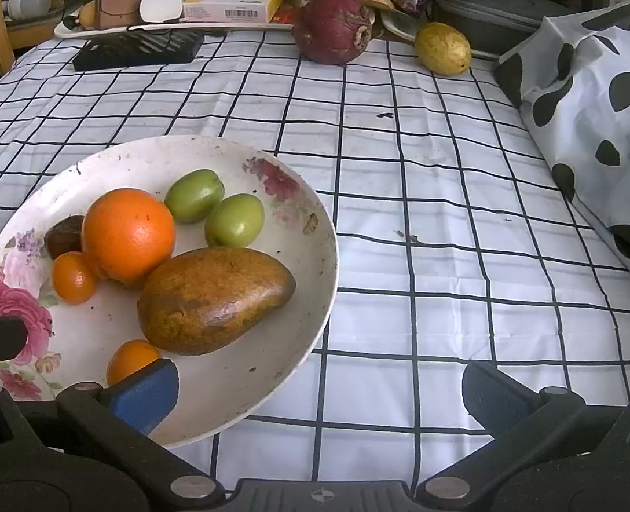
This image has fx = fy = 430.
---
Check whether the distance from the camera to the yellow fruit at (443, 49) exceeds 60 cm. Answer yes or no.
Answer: No
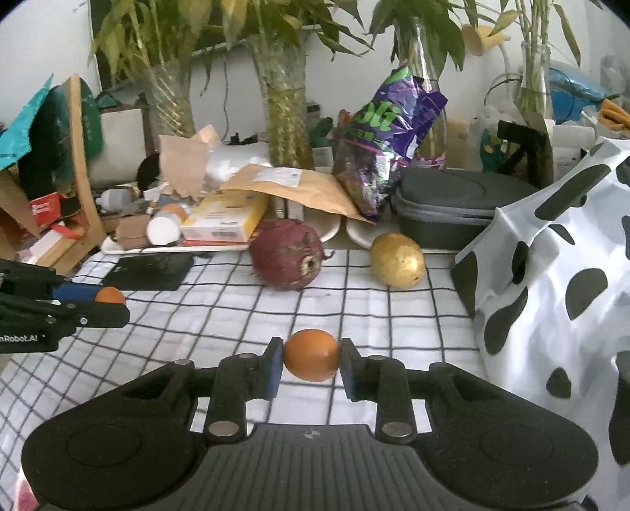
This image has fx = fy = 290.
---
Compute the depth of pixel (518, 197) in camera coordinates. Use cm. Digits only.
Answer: 27.3
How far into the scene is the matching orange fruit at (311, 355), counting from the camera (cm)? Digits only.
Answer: 12.2
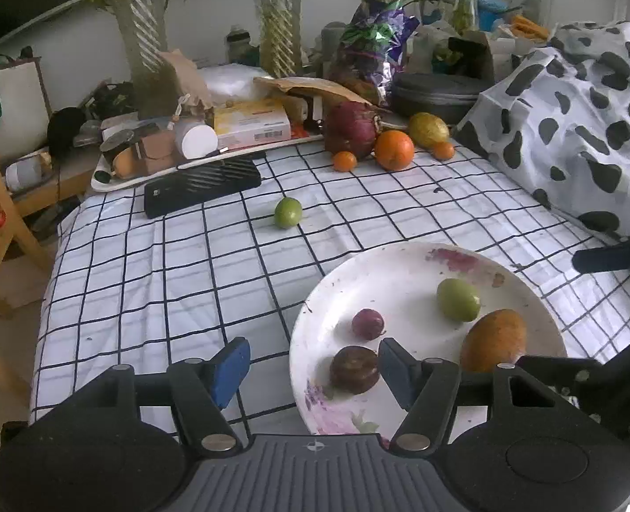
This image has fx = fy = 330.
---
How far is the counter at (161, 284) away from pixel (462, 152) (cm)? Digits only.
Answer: 44.8
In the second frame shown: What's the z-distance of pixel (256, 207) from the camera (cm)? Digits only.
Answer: 42.1
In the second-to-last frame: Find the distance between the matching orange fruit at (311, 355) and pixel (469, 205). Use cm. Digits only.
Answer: 25.7
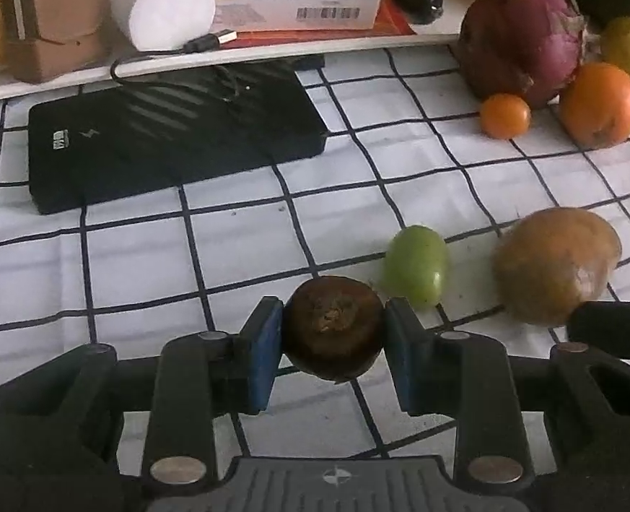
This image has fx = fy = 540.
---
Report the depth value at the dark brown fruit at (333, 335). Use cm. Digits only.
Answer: 14.3
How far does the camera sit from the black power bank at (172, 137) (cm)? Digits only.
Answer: 24.8
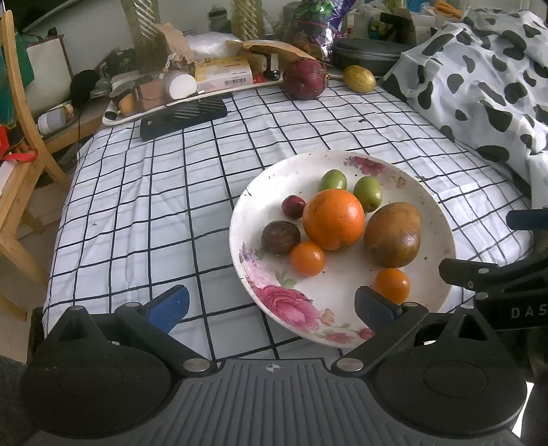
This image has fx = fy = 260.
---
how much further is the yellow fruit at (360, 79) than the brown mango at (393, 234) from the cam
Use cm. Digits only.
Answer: 21.8
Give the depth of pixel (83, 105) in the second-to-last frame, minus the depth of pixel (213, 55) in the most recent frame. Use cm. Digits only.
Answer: -21.7
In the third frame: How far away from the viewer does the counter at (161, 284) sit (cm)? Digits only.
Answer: 28.0
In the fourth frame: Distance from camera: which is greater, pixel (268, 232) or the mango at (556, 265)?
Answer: pixel (268, 232)
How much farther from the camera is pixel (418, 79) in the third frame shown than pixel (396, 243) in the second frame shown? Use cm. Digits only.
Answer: 20.7
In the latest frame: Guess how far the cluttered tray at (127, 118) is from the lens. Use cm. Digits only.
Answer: 38.7
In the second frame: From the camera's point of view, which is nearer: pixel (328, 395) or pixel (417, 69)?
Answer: pixel (328, 395)
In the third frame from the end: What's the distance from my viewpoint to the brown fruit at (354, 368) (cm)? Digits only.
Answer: 19.4
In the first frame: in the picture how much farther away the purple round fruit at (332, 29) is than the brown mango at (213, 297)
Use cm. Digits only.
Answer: 18.2
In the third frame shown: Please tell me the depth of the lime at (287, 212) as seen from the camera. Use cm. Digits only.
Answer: 31.9
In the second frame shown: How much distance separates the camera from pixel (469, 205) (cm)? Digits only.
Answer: 28.0
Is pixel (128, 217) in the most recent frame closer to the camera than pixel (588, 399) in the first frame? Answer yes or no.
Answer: No
